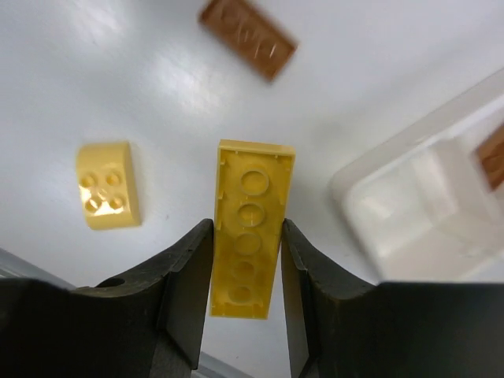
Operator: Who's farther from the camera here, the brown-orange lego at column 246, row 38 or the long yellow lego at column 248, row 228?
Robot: I'd go with the brown-orange lego.
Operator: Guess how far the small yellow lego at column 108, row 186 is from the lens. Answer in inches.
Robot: Maybe 8.0 in.
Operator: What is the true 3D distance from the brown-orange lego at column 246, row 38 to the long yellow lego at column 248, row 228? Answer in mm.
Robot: I'd say 139 mm.
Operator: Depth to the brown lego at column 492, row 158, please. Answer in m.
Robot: Somewhere near 0.239 m.
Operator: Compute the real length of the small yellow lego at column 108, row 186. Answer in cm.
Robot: I'd guess 5.9 cm.
